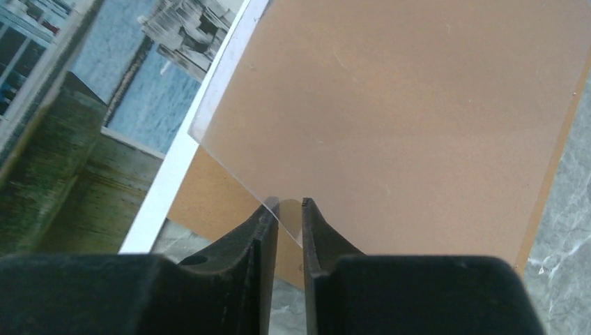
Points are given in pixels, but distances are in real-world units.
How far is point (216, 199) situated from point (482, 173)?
0.23 m

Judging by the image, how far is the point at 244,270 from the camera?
0.220 ft

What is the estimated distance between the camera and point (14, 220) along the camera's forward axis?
149mm

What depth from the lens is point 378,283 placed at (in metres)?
0.03

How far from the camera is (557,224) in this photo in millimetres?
300

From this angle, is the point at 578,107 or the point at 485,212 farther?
the point at 578,107

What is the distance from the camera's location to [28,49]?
0.15 metres

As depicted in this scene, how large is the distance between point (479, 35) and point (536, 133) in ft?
0.37

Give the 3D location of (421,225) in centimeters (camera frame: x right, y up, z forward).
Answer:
(9.4, -4.6, 23.5)

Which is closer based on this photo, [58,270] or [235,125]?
[58,270]

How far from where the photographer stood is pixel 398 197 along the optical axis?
8.97 inches

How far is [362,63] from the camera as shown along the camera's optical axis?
22.6cm

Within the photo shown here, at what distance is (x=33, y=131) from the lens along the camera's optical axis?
15.3cm

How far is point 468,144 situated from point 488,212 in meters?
0.06

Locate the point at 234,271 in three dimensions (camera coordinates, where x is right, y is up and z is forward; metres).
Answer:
(-0.014, -0.021, 0.061)

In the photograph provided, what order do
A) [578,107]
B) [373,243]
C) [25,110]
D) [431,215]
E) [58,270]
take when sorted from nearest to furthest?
1. [58,270]
2. [25,110]
3. [373,243]
4. [431,215]
5. [578,107]

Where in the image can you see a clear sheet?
[390, 105]

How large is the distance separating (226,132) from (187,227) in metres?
0.06
